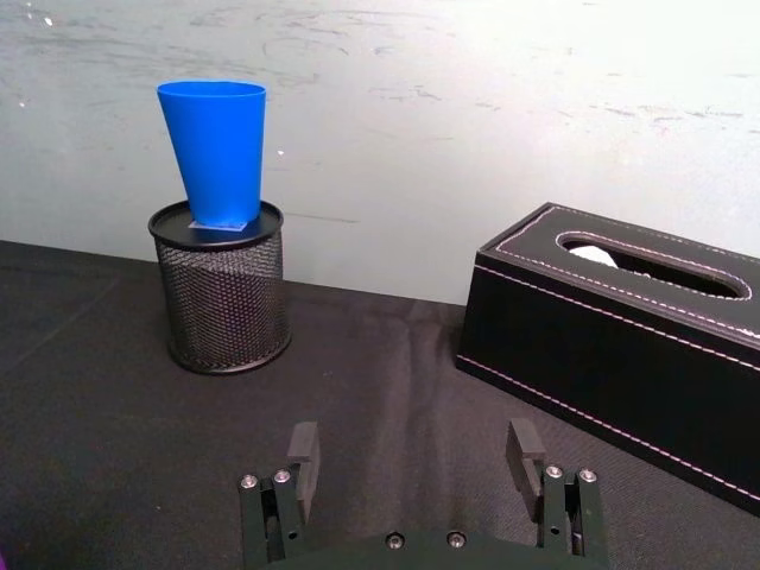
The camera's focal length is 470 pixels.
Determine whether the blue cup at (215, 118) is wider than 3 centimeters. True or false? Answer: true
